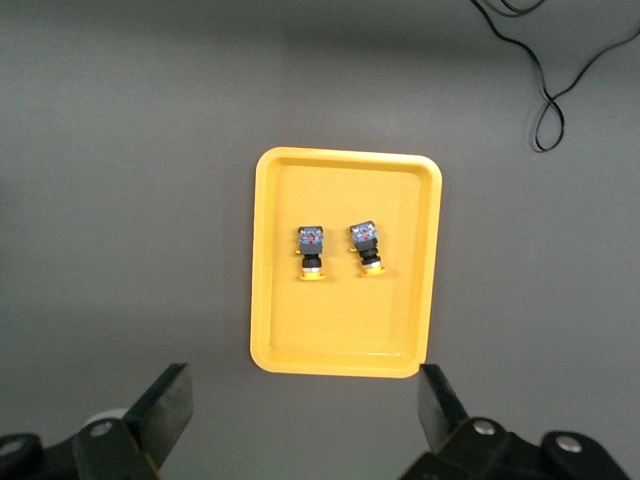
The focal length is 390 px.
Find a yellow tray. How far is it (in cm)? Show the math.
Pixel: (345, 324)
Edge pixels: (337, 374), (350, 152)
Size in the image = √((350 − 337)² + (374 − 152)²) = 222 px
Actual size ≈ 33.7 cm
Depth = focal length × actual size / size in the image = 390 × 33.7 / 222 = 59.2 cm
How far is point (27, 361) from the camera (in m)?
0.61
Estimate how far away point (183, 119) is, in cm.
57.0
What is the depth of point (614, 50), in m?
0.56
